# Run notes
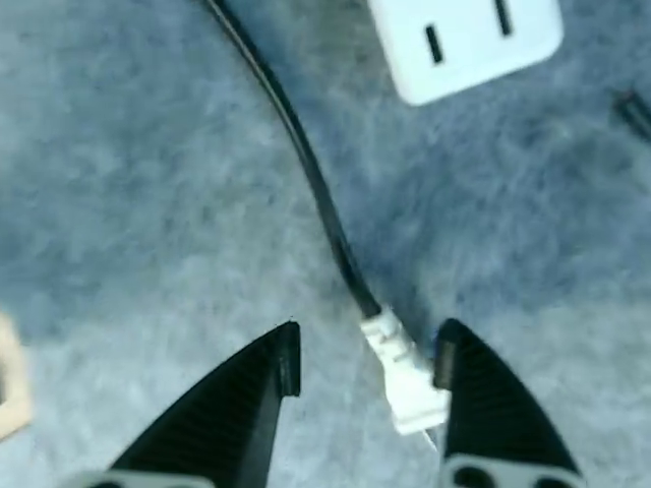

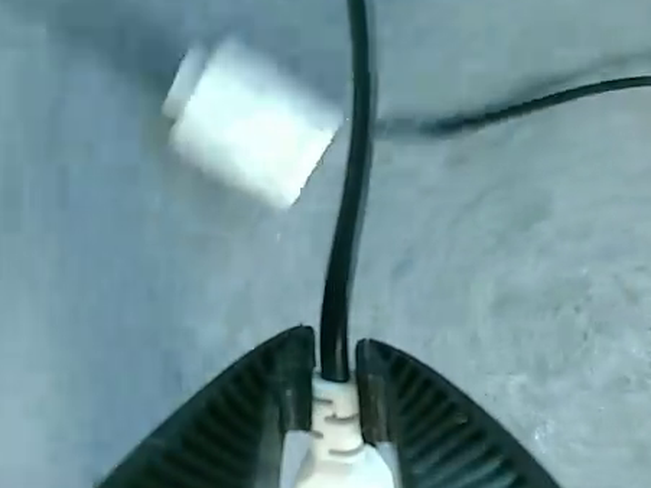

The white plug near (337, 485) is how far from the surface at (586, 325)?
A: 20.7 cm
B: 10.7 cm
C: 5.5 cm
A
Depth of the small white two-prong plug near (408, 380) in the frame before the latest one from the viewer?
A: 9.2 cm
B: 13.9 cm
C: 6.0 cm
B
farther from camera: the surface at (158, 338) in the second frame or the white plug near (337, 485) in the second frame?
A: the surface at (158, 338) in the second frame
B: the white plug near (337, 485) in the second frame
A
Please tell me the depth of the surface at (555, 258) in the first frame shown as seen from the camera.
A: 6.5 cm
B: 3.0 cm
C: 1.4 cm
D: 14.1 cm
D
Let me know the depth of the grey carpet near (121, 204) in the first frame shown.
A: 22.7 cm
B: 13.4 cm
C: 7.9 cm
B
